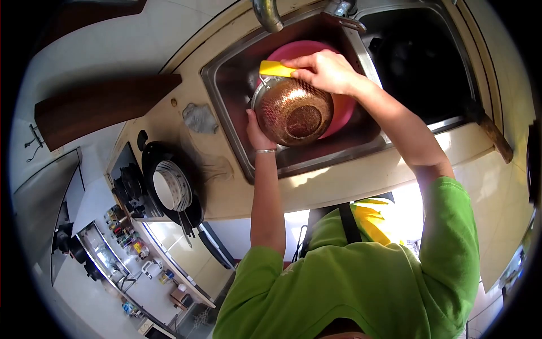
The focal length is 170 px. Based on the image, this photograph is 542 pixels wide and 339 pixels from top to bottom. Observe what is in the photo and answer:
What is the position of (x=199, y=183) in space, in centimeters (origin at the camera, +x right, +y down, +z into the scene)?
(-24.3, 6.1, 51.8)

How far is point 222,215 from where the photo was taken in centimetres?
56.4

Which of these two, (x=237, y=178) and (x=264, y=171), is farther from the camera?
(x=237, y=178)

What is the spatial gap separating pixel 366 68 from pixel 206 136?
443 mm

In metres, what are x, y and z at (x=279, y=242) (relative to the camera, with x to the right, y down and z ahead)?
(0.009, 0.164, 0.340)

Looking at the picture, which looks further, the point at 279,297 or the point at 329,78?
the point at 329,78

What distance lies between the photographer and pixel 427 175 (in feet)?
0.604

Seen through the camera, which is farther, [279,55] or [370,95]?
[279,55]

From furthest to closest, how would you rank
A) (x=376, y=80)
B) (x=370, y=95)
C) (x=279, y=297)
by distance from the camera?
(x=376, y=80)
(x=370, y=95)
(x=279, y=297)

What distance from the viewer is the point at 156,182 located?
44.7 centimetres

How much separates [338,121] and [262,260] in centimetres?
39.1

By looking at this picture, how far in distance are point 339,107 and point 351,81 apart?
0.220 m

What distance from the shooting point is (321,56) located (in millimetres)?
227

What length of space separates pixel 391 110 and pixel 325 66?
0.120 m

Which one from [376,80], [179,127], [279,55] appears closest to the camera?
[376,80]

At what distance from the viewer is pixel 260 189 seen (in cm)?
38.1

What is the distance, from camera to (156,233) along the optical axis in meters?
2.268

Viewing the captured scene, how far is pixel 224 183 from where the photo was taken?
1.642ft

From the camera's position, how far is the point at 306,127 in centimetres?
35.5

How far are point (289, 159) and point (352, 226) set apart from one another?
0.325 m

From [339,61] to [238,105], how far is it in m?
0.377

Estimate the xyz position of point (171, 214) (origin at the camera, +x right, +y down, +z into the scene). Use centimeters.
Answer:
(-52.7, 25.8, 74.7)

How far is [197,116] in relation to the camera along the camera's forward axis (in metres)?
0.424
